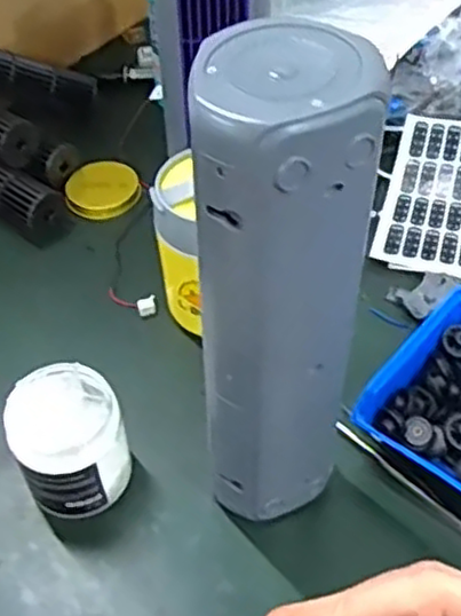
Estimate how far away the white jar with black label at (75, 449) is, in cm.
52.1
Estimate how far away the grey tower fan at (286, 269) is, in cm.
41.3
